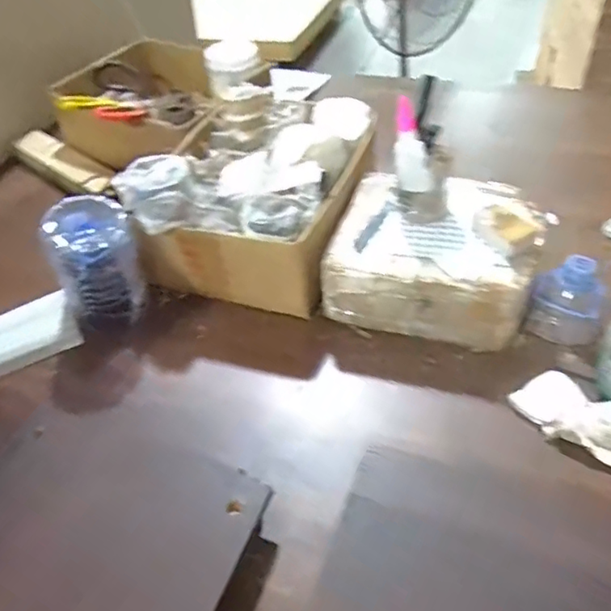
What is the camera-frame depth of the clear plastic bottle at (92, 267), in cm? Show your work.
Edge pixels: (89, 194), (129, 324)
Actual span parallel to the image plane ≈ 16.7 cm
Span in the image = √((129 - 89)² + (324 - 194)²) = 136 px
Focal length ≈ 570 px
Depth = focal length × actual span / span in the image = 570 × 16.7 / 136 = 70.0 cm
